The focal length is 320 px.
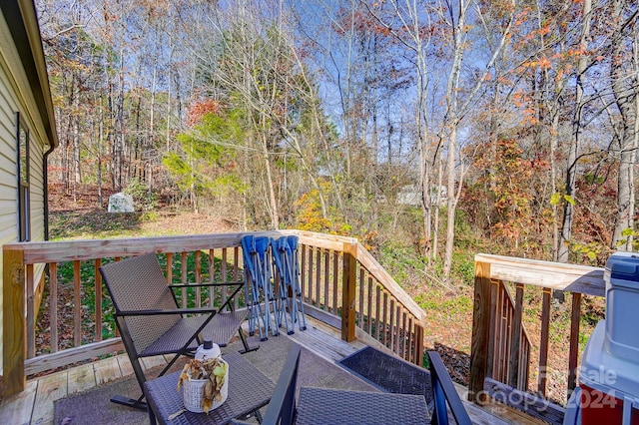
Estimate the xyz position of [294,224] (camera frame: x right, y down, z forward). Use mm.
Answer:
(-687, 337, 8734)

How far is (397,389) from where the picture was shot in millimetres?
2518

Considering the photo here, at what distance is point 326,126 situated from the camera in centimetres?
767

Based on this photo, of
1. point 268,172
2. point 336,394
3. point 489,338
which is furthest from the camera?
point 268,172

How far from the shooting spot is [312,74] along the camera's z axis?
751 cm

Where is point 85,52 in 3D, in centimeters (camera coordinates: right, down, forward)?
(-830, -568, 1148)

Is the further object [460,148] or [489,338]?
[460,148]

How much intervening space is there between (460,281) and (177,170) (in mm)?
9304

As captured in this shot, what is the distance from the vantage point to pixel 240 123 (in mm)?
8945

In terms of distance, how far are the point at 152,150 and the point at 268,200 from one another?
660cm

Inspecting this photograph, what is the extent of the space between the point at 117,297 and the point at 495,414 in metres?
2.53

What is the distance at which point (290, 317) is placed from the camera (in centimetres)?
344

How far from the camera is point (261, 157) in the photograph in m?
9.25

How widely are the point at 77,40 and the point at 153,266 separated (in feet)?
38.0

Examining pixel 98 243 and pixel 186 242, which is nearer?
pixel 98 243

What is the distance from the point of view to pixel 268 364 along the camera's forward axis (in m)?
2.66

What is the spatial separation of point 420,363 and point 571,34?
18.9ft

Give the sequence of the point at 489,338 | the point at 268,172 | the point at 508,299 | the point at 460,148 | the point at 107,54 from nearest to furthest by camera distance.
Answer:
the point at 489,338 → the point at 508,299 → the point at 460,148 → the point at 268,172 → the point at 107,54

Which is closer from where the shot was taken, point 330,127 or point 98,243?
point 98,243

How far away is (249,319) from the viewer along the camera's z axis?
3.30 meters

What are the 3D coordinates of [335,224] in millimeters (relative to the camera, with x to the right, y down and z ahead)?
(366, 278, 7199)

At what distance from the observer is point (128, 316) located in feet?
6.95

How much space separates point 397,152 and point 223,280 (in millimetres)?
5713
